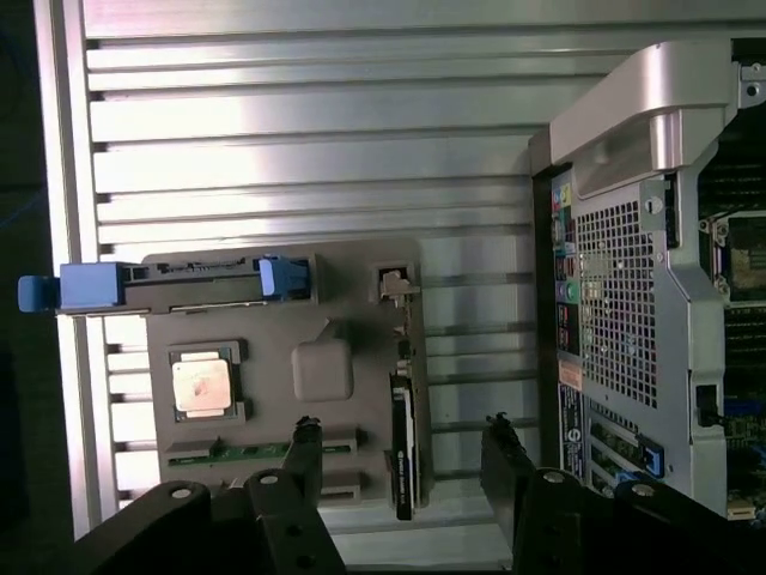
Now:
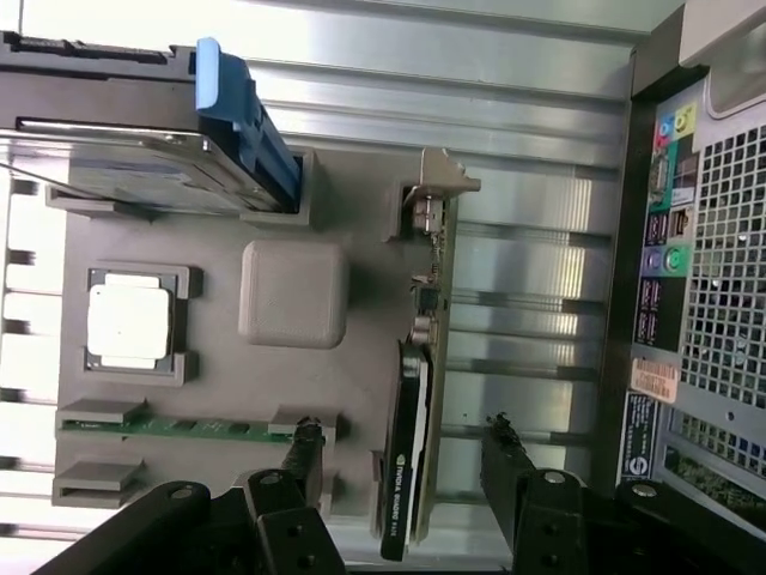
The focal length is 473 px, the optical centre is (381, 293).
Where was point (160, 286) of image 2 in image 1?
[220, 357]
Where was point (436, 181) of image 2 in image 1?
[394, 292]
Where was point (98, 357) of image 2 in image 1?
[184, 412]
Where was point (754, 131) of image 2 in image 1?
[603, 211]
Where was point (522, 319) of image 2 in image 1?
[479, 341]
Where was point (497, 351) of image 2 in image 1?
[464, 367]
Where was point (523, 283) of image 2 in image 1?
[476, 315]
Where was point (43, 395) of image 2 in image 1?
[142, 443]
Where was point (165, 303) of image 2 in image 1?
[225, 369]
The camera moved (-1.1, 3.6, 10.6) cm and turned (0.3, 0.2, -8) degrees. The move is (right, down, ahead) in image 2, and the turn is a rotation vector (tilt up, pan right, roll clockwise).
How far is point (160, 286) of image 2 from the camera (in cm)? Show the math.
Same point in image 1: (220, 357)
Lens distortion: small
With the camera's turn undone = (220, 357) rotated by (-0.3, -0.2, 8) degrees = (211, 336)
Parallax in x = 211 - 160 = 51 px
Pixels from centre = 211 - 381 = -170 px
Depth = (focal length * move right - pixels from centre * move ahead) / parallax = (473 * (-1.1) - (-170) * 10.6) / 51 = (-520.3 - (-1802)) / 51 = 1281.7 / 51 = 25.1 cm
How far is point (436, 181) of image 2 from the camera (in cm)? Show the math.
Same point in image 1: (394, 292)
Lens distortion: small
With the camera's turn undone = (394, 292) rotated by (-0.3, -0.2, 8) degrees = (392, 296)
Parallax in y = 296 - 181 = 115 px
Pixels from centre = 296 - 293 = 3 px
Depth = (focal length * move down - pixels from centre * move ahead) / parallax = (473 * 3.6 - 3 * 10.6) / 115 = (1702.8 - 31.8) / 115 = 1671 / 115 = 14.5 cm
